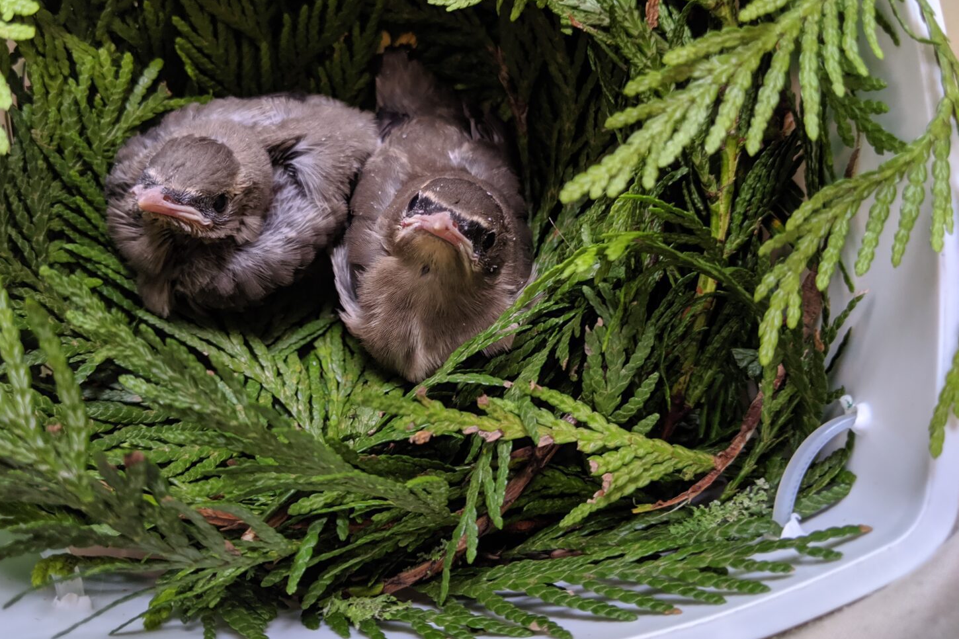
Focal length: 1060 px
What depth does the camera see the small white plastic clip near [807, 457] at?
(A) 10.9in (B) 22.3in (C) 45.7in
A

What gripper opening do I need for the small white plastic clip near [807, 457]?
0.2in

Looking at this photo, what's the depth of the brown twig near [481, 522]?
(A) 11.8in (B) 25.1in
A

